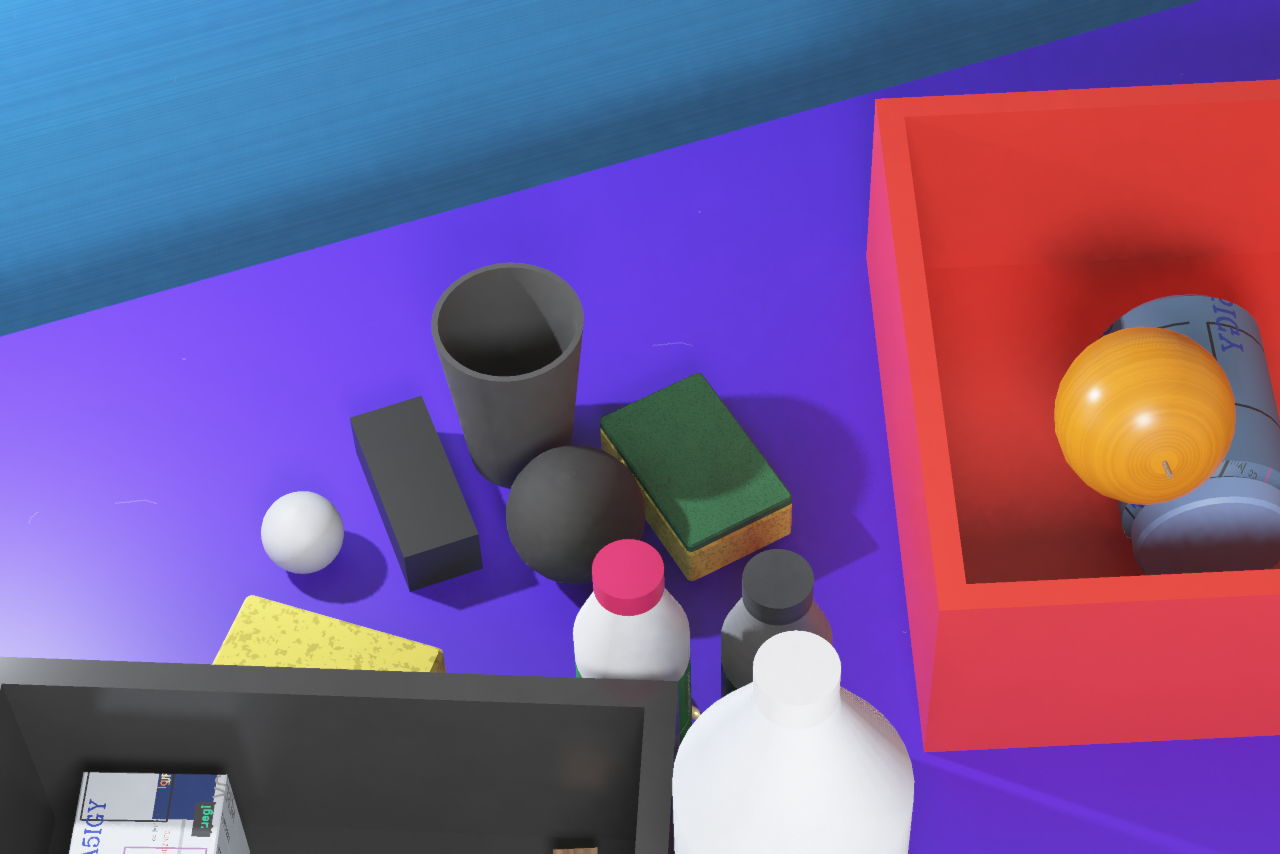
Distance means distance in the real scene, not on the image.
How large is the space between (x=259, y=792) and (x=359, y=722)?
83 mm

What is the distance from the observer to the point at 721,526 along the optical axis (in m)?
1.320

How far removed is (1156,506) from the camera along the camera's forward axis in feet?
4.191

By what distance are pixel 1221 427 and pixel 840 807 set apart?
0.340m

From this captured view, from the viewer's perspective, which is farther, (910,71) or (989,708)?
(910,71)

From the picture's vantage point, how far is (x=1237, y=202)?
1.417m

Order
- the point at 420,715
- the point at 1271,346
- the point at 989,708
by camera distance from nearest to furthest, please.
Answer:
1. the point at 420,715
2. the point at 989,708
3. the point at 1271,346

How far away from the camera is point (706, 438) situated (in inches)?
53.21

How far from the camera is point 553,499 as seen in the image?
129.4 centimetres

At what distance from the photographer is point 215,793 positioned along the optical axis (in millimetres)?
1192

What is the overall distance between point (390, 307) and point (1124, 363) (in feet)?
1.359

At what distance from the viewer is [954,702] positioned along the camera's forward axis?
4.086 ft

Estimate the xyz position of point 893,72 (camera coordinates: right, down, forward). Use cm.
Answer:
(15.9, -22.2, 173.7)

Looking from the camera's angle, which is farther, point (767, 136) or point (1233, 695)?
point (767, 136)

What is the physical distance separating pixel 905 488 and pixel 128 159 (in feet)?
1.715

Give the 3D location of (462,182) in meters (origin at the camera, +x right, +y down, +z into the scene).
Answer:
(-0.108, -0.148, 1.680)

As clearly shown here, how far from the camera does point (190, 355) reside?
1.432 meters

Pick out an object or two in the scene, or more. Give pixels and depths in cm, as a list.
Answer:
- ball [302, 532]: 132.0 cm
- cup [504, 342]: 136.6 cm
